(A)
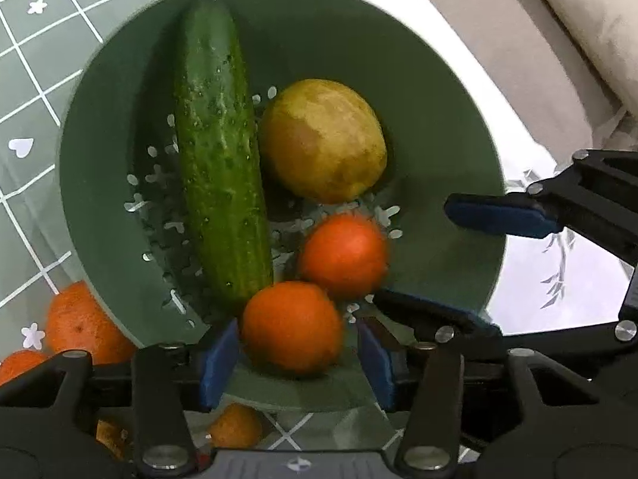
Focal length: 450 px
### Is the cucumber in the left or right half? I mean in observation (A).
Left.

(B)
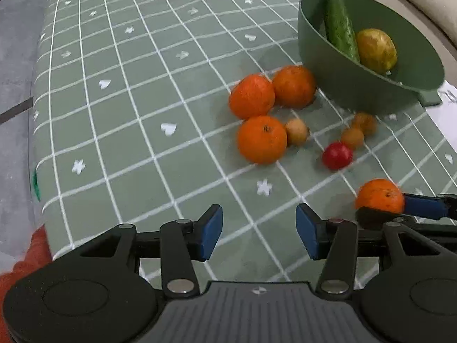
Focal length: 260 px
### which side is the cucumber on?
Right.

